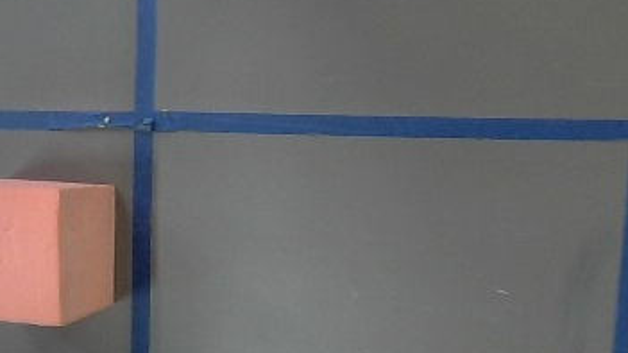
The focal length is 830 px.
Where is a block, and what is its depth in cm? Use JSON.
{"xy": [31, 246], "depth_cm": 36.7}
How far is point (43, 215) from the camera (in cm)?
36.5
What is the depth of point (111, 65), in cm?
41.8
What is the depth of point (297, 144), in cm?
40.9
